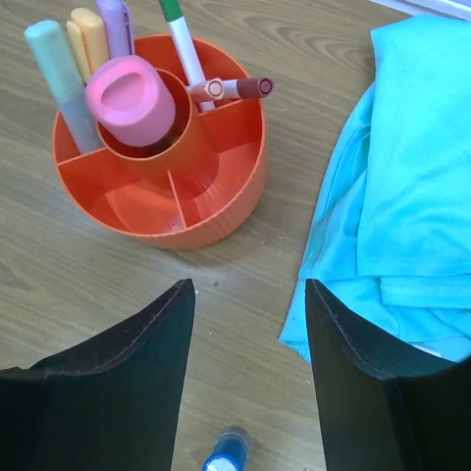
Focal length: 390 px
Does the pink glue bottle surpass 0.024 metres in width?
yes
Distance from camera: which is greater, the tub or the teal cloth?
the teal cloth
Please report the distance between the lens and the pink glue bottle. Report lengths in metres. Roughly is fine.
0.20 metres
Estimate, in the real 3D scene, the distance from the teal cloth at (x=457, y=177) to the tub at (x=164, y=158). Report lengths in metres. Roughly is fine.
0.24 metres
